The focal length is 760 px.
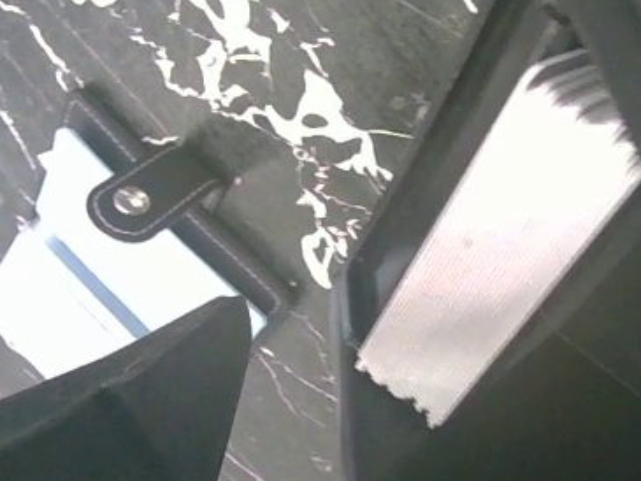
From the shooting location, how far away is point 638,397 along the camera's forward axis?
0.186m

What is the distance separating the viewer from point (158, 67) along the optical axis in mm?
248

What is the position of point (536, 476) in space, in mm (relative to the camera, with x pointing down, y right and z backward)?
(55, 50, -173)

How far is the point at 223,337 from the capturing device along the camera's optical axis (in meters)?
0.142

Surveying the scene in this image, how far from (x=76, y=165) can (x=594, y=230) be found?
208 millimetres

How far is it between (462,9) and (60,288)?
0.213 metres

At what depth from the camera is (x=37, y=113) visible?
29.8 centimetres

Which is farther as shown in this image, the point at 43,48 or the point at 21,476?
the point at 43,48

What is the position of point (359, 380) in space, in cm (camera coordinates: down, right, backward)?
(3.1, 0.9, -17.1)

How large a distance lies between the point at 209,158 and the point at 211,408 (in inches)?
5.23

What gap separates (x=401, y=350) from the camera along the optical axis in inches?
6.33

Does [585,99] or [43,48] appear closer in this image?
[585,99]

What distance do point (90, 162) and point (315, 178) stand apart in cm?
8.7

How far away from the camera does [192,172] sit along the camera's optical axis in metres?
0.247

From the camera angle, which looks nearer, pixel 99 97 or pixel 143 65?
pixel 143 65

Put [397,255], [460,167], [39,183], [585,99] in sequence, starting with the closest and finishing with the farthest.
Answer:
[585,99]
[460,167]
[397,255]
[39,183]

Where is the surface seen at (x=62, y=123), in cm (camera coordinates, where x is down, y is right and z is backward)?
(-4.2, -9.0, -29.3)

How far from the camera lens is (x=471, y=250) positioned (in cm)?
13.6

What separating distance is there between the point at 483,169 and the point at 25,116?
0.739 ft

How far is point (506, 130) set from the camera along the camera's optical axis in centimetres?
11.9

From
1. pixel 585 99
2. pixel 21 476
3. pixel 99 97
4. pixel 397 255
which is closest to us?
pixel 21 476

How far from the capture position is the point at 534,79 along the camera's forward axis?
0.112 m

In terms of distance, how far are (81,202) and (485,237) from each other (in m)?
0.200
